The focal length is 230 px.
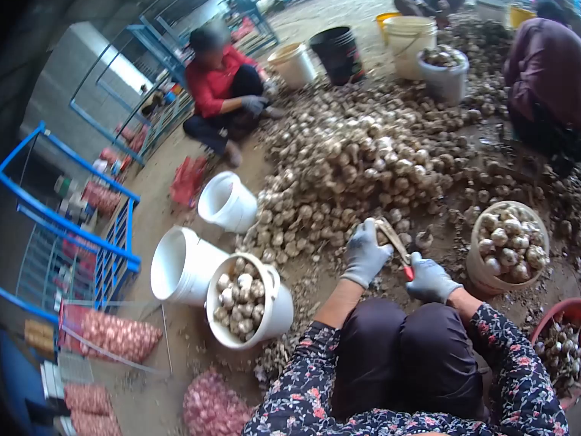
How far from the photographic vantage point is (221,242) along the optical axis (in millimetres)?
1277

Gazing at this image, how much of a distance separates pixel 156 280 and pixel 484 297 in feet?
4.162

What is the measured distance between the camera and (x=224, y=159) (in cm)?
162.4

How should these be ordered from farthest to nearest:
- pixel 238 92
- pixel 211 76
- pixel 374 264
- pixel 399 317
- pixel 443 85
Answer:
pixel 238 92
pixel 211 76
pixel 443 85
pixel 374 264
pixel 399 317

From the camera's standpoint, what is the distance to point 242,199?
1088 mm

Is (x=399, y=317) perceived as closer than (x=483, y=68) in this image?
Yes

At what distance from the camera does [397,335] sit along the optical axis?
318 mm

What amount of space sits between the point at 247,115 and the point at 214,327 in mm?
1476

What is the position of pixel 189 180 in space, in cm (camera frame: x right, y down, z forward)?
(-85.0, -30.8, 180.5)

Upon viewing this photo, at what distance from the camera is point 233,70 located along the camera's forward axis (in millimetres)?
1249

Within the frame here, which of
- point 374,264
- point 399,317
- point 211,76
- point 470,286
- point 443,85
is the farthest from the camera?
point 211,76

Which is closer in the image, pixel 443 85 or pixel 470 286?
pixel 470 286

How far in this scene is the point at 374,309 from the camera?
0.352m

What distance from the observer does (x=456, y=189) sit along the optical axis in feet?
2.478

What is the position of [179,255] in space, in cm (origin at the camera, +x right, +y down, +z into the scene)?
(-44.2, 14.2, 83.8)

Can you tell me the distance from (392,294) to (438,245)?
24.9cm

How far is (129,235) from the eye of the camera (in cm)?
196.7

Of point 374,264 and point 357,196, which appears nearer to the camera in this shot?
point 374,264

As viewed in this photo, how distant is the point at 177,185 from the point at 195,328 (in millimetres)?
1173

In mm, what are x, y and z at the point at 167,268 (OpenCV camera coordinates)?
(-513, 202, 853)

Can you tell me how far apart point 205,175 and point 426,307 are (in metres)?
1.693

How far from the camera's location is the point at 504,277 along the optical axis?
42.4cm

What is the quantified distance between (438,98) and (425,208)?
0.630 meters
